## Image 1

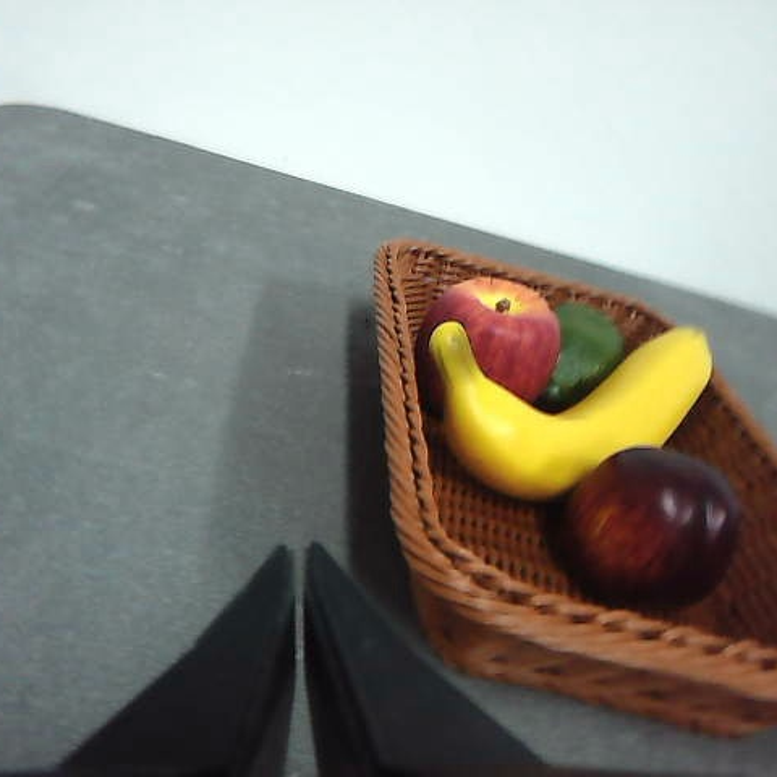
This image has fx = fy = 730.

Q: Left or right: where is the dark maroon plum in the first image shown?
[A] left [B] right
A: B
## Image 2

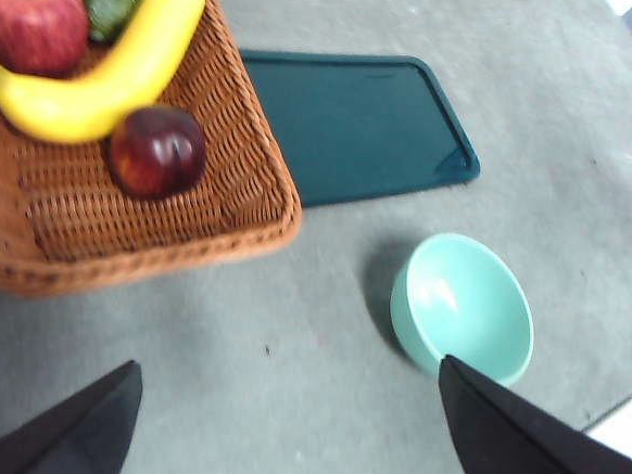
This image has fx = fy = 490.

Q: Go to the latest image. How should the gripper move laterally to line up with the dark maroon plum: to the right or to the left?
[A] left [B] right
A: A
